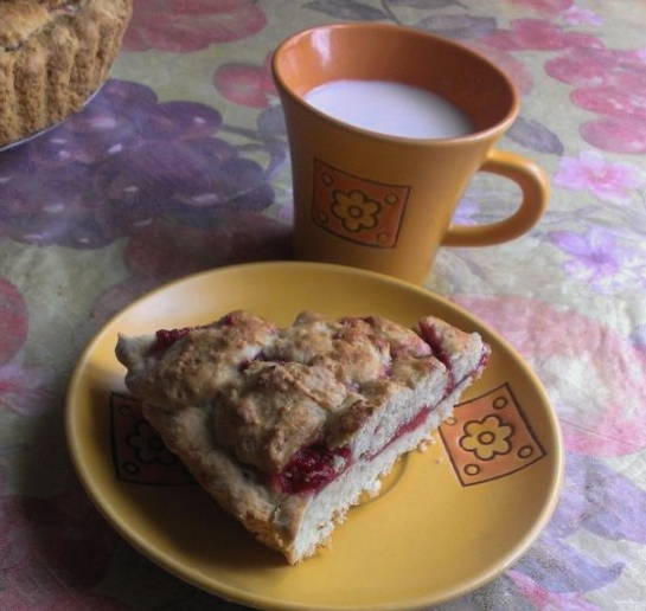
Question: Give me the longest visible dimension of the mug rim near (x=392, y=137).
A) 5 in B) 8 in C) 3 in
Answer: C

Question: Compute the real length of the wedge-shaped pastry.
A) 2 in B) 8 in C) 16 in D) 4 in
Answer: D

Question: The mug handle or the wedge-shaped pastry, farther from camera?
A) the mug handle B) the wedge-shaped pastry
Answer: A

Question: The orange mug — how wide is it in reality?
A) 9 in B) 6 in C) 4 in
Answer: C

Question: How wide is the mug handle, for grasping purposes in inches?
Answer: 1 in

